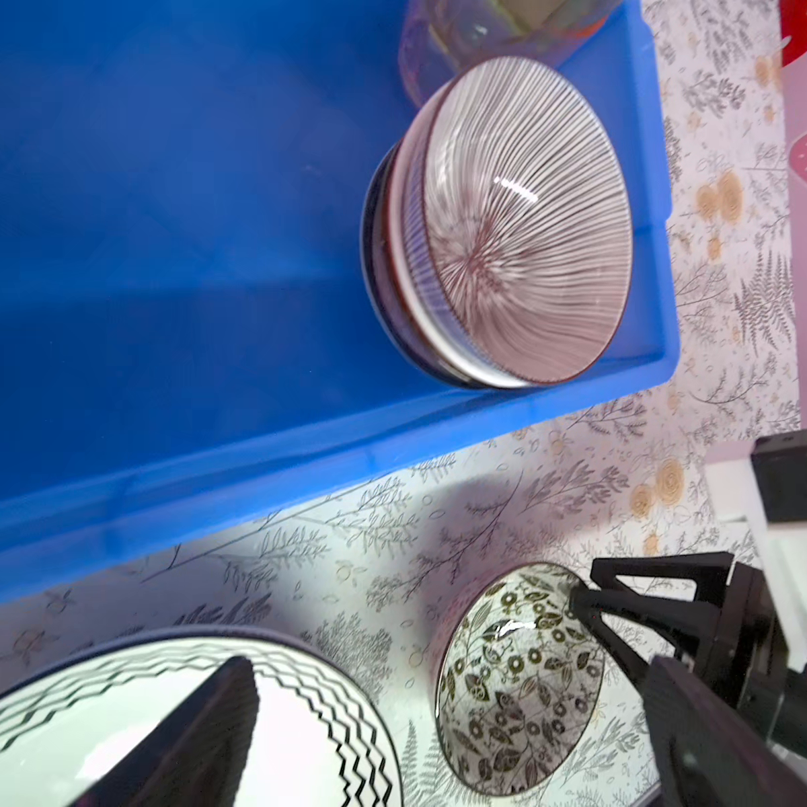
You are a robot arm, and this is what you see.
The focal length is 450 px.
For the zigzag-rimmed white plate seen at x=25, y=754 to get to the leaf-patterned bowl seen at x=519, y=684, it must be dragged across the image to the right.
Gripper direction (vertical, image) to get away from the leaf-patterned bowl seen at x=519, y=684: up.
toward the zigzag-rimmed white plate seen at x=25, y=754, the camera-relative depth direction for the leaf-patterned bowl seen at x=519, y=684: closer
